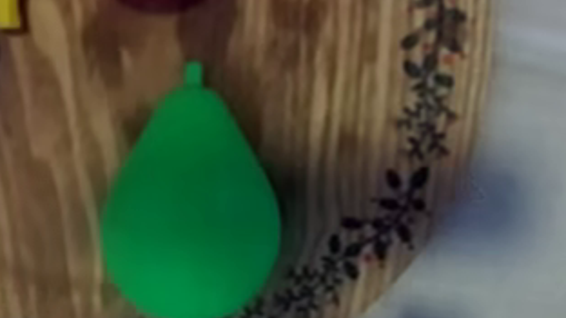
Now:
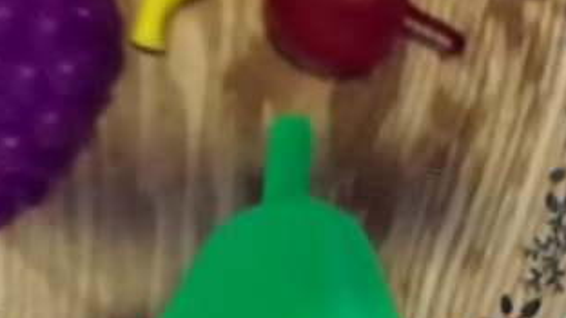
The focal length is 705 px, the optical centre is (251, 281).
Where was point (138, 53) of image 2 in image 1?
[7, 37]
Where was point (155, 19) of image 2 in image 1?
[7, 2]
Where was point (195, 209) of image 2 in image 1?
[85, 161]
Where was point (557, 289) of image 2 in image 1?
[442, 153]
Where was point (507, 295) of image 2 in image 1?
[391, 170]
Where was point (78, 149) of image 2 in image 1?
out of view
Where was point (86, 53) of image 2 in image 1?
out of view
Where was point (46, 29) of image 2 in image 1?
out of view
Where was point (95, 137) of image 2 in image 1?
out of view
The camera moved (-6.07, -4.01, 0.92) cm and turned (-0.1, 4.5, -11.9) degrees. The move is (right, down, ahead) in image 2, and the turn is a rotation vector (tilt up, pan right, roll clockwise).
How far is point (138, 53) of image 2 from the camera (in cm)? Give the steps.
Same point in image 1: (7, 37)
Lens distortion: too large to triangulate
Estimated depth: about 26.8 cm
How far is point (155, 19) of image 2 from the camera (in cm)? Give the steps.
Same point in image 1: (7, 2)
Lens distortion: too large to triangulate
Estimated depth: about 24.8 cm
